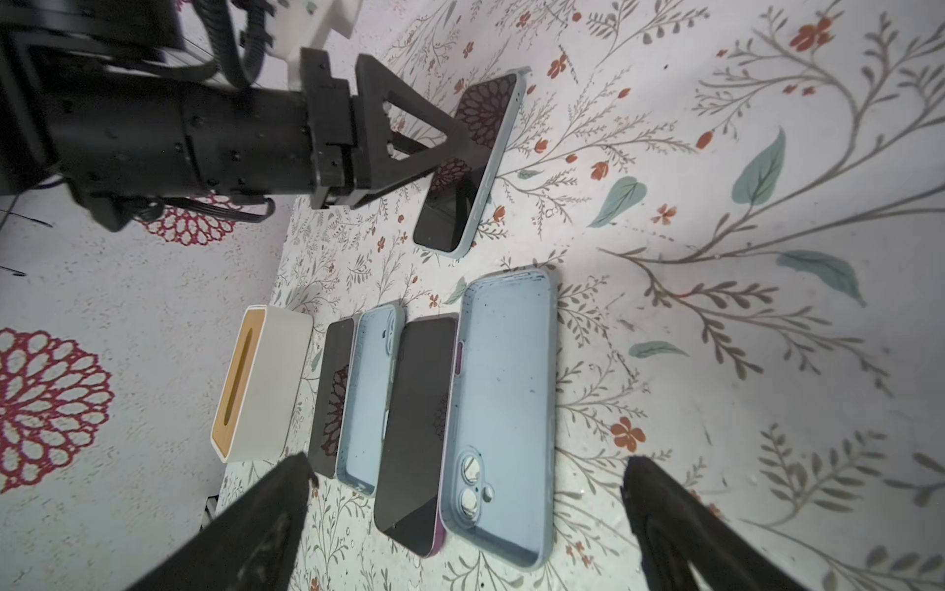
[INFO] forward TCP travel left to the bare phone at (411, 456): 0.105 metres.
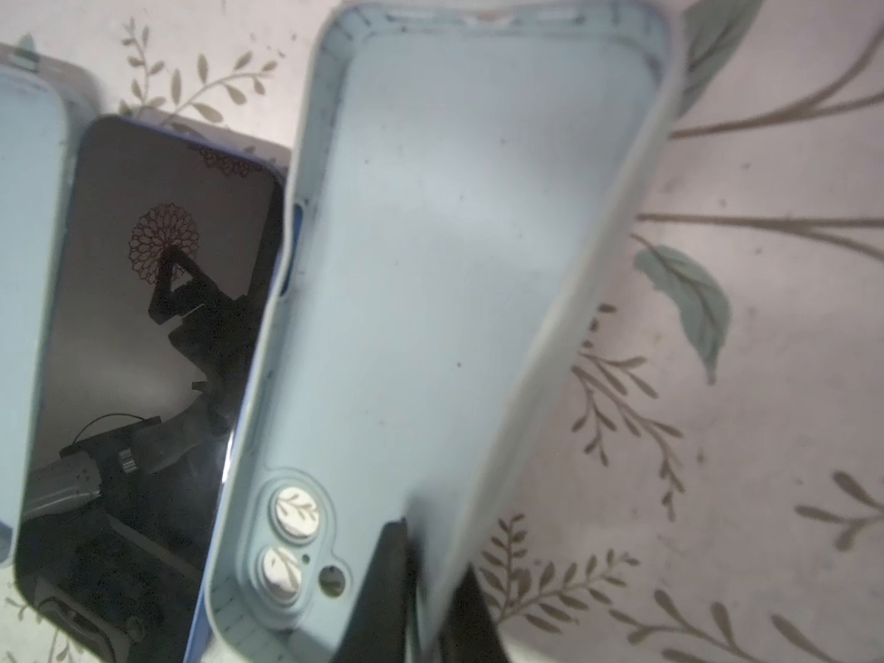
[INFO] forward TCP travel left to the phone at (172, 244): 0.043 metres.
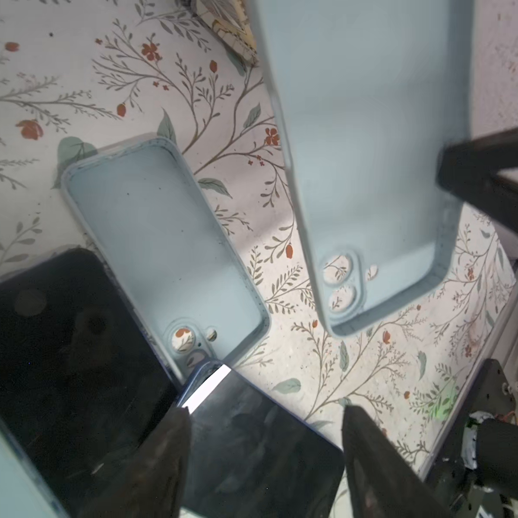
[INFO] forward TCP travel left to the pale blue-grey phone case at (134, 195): 0.117 metres.
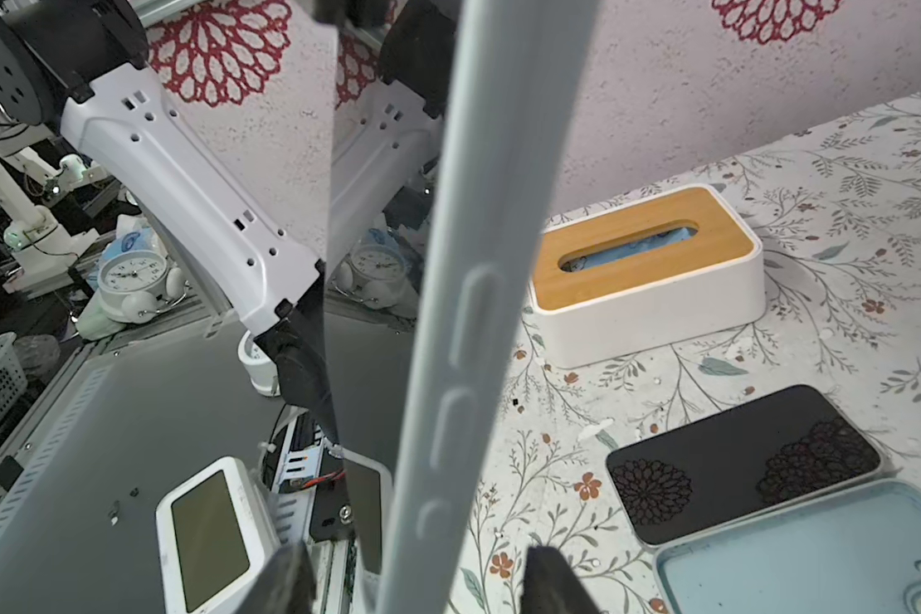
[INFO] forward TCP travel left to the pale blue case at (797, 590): 0.132 metres.
